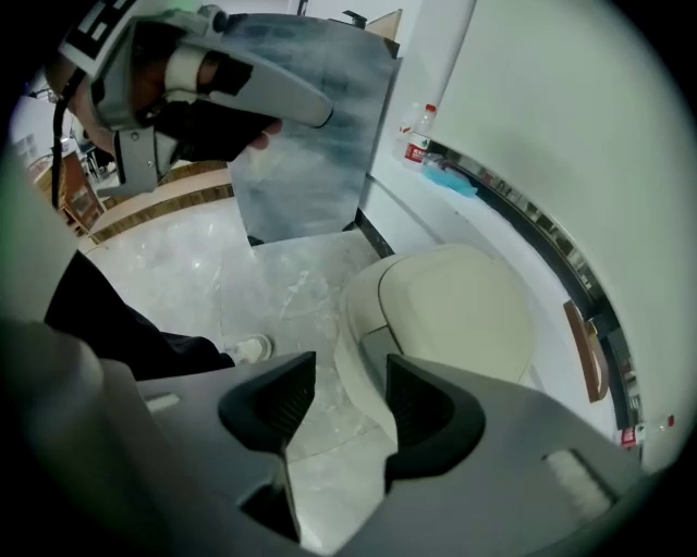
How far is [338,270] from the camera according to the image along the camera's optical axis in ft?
2.252

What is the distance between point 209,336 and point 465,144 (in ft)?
3.611

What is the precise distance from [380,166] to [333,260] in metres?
0.436

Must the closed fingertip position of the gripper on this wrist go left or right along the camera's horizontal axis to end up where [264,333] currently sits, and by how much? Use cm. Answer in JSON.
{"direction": "left", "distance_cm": 27.1}

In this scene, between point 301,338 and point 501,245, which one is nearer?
point 501,245

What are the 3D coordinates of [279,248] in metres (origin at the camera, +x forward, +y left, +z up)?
(0.699, 0.318, 0.121)

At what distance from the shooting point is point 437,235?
1.475ft

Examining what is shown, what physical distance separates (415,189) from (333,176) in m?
0.312

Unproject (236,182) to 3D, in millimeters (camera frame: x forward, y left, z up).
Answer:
(444, 380, 313)

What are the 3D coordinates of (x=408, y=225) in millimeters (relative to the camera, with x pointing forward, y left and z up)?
(549, -206, 176)

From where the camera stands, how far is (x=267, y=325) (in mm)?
496

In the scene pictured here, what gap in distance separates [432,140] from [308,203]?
1.924ft

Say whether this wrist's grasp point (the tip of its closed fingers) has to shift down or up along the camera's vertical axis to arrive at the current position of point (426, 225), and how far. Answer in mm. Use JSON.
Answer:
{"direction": "up", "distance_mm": 210}

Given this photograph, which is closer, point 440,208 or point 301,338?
point 440,208

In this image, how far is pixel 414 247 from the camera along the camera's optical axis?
55.3 cm

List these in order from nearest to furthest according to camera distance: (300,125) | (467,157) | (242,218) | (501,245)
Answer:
(501,245)
(300,125)
(467,157)
(242,218)

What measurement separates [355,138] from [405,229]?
37.4cm

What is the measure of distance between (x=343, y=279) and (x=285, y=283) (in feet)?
0.748

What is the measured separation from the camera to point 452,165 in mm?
550

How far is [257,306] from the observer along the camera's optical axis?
1.733 ft

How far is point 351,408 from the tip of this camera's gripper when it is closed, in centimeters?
43.2

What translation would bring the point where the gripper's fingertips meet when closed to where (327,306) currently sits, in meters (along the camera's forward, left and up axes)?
(0.473, 0.076, -0.057)

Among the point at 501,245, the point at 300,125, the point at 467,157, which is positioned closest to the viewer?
the point at 501,245

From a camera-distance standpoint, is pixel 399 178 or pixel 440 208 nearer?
pixel 440 208

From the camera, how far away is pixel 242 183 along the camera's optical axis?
45.5cm

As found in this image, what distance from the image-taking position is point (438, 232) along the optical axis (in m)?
0.441

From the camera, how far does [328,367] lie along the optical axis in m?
0.455
